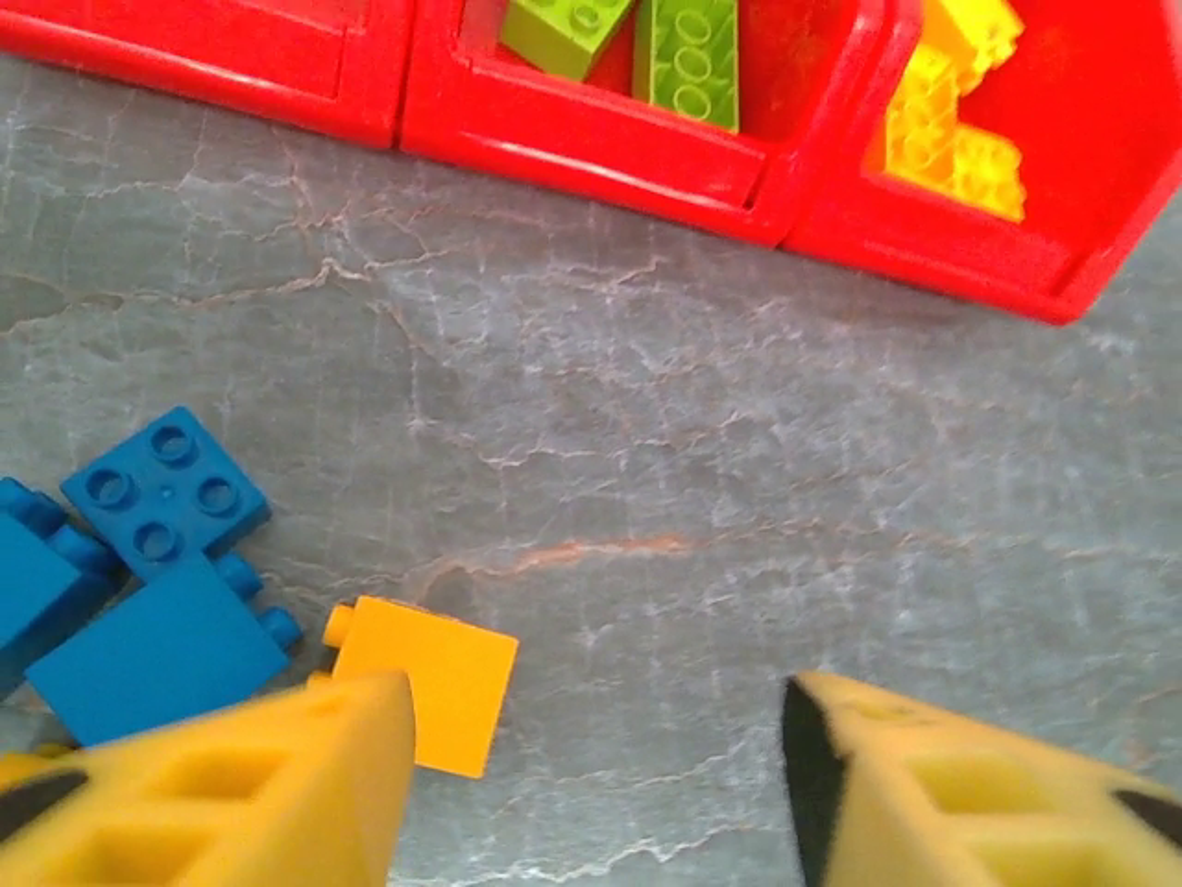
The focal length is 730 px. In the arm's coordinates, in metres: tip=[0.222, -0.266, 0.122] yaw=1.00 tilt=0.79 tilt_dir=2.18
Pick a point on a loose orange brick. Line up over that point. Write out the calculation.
Loose orange brick: pixel (434, 684)
Spot straight below the gripper: (472, 685)
Gap right in the picture: about -0.008 m
Gap up in the picture: about 0.000 m
Picture right, in the arm's axes = (cos(yaw), sin(yaw)) = (cos(1.00), sin(1.00)) = (0.540, 0.841)
Picture up, in the arm's axes = (-sin(yaw), cos(yaw)) = (-0.841, 0.540)
Move = gap right * picture right + gap up * picture up = -0.008 * (0.540, 0.841) + 0.000 * (-0.841, 0.540) = (-0.004, -0.007) m
New position = tip + move = (0.222, -0.266) + (-0.004, -0.007) = (0.218, -0.273) m
Length of the move = sqrt((-0.004)^2 + (-0.007)^2) = 0.008 m
Already lined up (within 0.02 m)? 0.008 < 0.02, so yes
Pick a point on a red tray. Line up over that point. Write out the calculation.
Red tray: pixel (591, 157)
Spot straight below the gripper: (472, 685)
Gap right in the picture: about 0.029 m
Gap up in the picture: about 0.142 m
Picture right, in the arm's axes = (cos(yaw), sin(yaw)) = (cos(1.00), sin(1.00)) = (0.540, 0.841)
Picture up, in the arm's axes = (-sin(yaw), cos(yaw)) = (-0.841, 0.540)
Move = gap right * picture right + gap up * picture up = 0.029 * (0.540, 0.841) + 0.142 * (-0.841, 0.540) = (-0.104, 0.101) m
New position = tip + move = (0.222, -0.266) + (-0.104, 0.101) = (0.118, -0.165) m
Length of the move = sqrt((-0.104)^2 + 0.101^2) = 0.145 m
Already lined up (within 0.02 m)? 0.145 >= 0.02, so no
